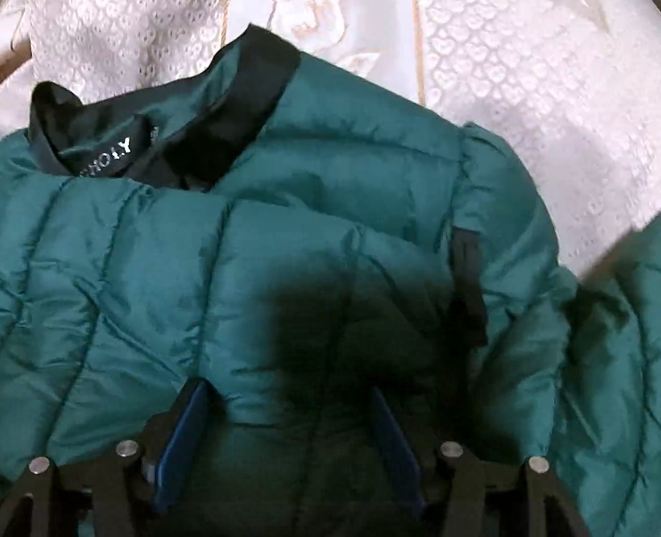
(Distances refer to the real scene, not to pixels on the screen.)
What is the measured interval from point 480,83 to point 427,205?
0.319 ft

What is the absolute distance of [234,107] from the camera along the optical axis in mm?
130

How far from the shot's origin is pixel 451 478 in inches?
2.37

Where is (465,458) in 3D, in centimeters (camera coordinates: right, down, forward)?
(3.6, 4.6, 6.5)

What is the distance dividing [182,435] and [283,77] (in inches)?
5.90

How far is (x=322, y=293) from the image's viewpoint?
10.8 centimetres

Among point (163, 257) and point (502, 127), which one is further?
point (502, 127)

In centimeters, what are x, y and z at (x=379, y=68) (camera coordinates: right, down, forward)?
(3.2, -11.7, 15.8)

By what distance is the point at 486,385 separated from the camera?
10.5 centimetres

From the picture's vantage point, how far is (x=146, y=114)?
13.4 centimetres

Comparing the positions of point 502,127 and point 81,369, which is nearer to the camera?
point 81,369

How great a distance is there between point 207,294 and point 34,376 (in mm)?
88

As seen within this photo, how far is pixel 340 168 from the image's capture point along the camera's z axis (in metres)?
0.129

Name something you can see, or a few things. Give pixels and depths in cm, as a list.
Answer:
- teal jacket (326, 260): 11.1 cm

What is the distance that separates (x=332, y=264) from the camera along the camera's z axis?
111mm

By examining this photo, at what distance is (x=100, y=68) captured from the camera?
0.422 ft

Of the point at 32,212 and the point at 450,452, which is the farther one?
the point at 32,212

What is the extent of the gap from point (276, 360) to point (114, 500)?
6.8cm
